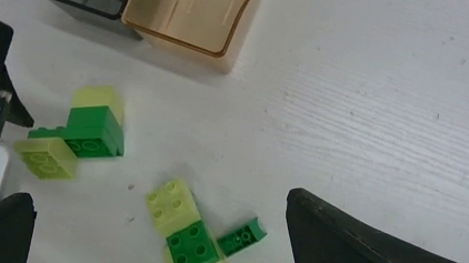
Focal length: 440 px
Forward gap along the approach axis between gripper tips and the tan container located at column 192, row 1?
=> The tan container located at column 192, row 1: 24.7 cm.
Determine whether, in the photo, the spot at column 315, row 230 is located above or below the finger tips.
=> The spot at column 315, row 230 appears below the finger tips in the photo.
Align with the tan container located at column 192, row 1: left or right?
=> From what I can see, right.
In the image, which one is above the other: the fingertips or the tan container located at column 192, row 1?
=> The tan container located at column 192, row 1 appears above the fingertips in the image.
